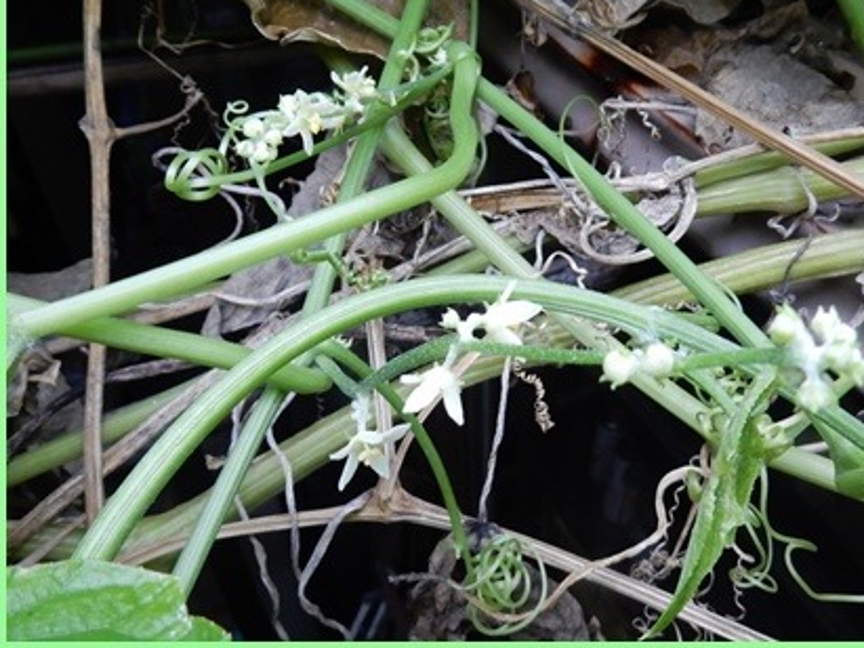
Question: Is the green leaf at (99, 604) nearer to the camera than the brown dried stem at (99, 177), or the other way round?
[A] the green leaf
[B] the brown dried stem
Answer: A

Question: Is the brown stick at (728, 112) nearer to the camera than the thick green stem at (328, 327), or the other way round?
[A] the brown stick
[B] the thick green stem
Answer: B

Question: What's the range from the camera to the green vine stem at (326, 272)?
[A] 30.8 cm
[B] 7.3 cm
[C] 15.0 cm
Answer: A

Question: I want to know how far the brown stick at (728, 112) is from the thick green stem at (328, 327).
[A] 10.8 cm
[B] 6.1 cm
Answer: A

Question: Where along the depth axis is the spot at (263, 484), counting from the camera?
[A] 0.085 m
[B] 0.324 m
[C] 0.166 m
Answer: B

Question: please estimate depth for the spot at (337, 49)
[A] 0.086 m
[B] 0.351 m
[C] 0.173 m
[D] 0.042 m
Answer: B

